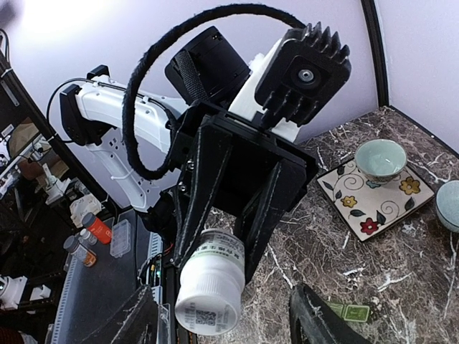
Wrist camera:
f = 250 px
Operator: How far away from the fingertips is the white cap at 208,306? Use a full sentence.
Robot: The gap from the gripper tips to the white cap at 208,306 is around 0.5 inches.
